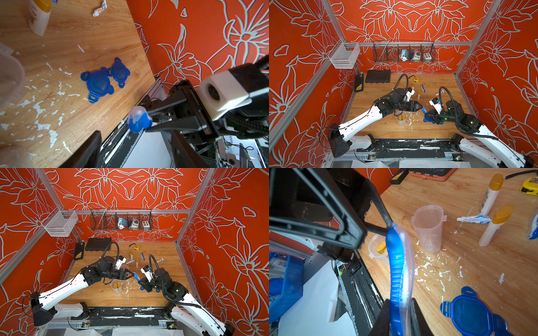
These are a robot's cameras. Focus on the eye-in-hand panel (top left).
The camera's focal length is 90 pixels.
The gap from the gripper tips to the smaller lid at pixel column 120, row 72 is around 34.9cm.
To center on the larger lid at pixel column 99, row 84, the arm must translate left.
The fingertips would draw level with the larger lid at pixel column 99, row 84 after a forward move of 23.6cm.
